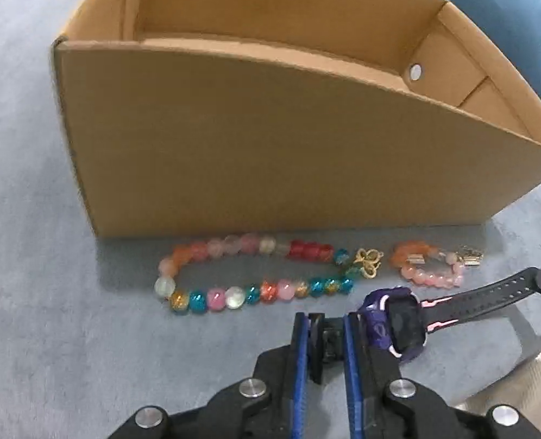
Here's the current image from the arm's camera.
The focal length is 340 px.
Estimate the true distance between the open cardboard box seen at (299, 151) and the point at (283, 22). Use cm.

Around 22.1 cm

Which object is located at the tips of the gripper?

A dark wristwatch

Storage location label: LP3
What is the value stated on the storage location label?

LP3

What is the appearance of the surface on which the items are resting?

The items are resting on a plain grey surface.

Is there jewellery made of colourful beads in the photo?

Yes, there is jewellery made of colourful beads.

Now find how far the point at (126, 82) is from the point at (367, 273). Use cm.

Around 16.7 cm

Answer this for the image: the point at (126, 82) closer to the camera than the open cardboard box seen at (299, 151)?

Yes

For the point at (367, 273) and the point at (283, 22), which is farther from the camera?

The point at (283, 22)

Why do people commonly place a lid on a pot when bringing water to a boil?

A lid traps heat, which helps the water boil faster.

